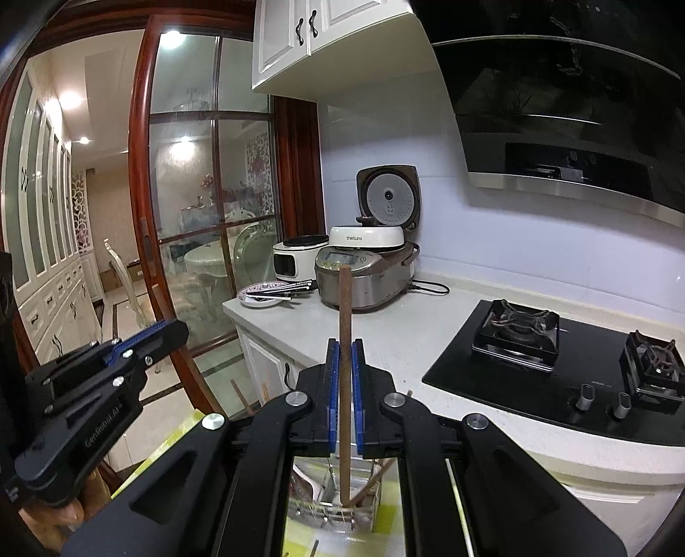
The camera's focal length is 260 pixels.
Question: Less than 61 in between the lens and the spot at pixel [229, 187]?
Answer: yes

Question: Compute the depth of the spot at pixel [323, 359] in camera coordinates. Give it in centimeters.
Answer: Roughly 58.0 cm from the viewpoint.

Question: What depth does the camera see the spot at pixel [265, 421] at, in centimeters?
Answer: Depth: 7.1 cm.

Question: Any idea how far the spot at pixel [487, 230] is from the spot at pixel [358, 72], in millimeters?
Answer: I get 731 mm.

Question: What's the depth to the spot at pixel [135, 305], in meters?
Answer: Estimated at 1.541 m.

